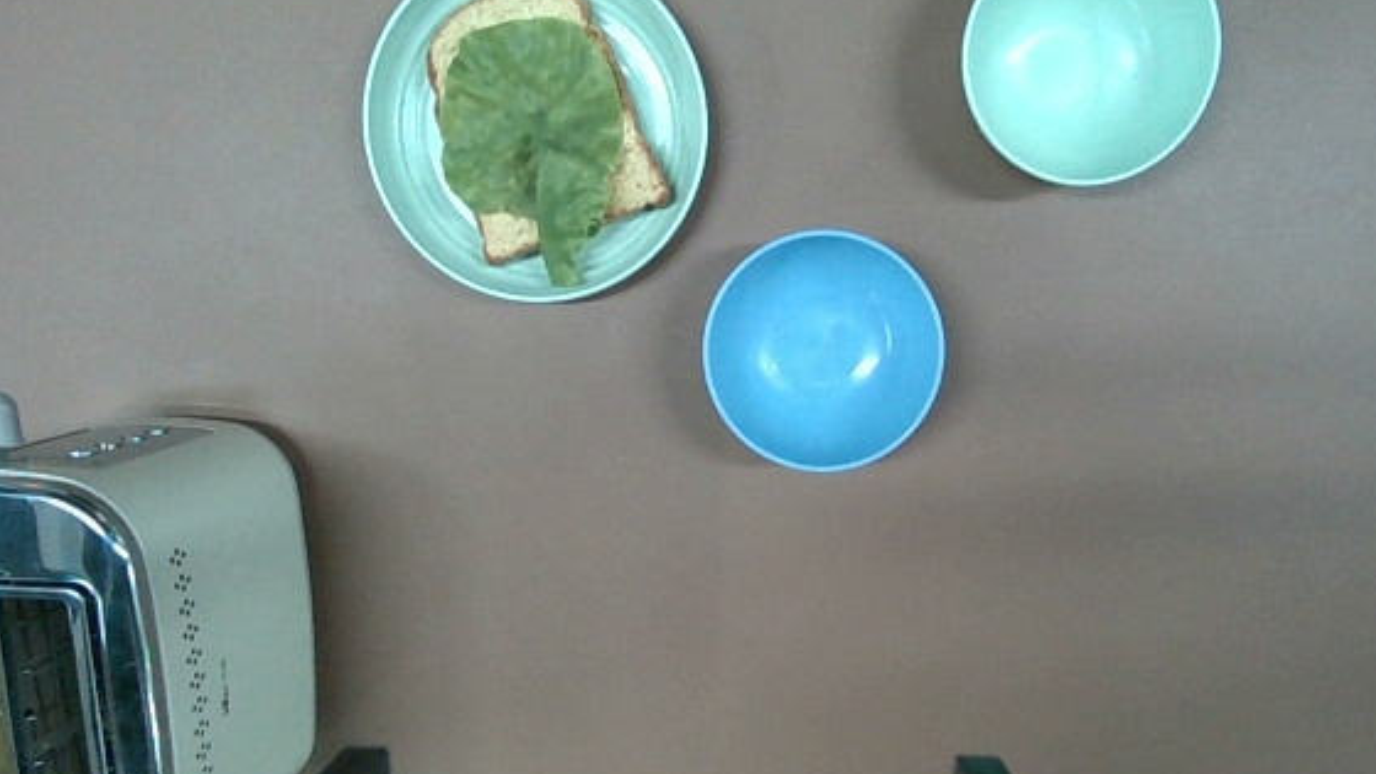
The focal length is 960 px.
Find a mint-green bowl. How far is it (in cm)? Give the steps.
Position in the image: (1094, 30)
Edge pixels: (964, 51), (1219, 51)
Span in pixels = 1219 - 964 = 255 px
True span ≈ 13.4 cm
Depth = focal length × true span / span in pixels = 960 × 13.4 / 255 = 50.4 cm
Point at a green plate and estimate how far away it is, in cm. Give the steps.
Position in the image: (652, 45)
Edge pixels: (364, 121), (708, 121)
Span in pixels = 708 - 364 = 344 px
True span ≈ 19.8 cm
Depth = focal length × true span / span in pixels = 960 × 19.8 / 344 = 55.3 cm
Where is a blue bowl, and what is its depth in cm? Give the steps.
Position in the image: (826, 328)
Edge pixels: (703, 351), (944, 351)
Span in pixels = 944 - 703 = 241 px
True span ≈ 13.5 cm
Depth = focal length × true span / span in pixels = 960 × 13.5 / 241 = 53.8 cm
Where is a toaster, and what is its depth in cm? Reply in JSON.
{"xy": [121, 561], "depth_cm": 44.0}
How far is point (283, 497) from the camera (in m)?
0.58
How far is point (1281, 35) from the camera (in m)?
0.54
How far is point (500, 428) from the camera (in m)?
0.60
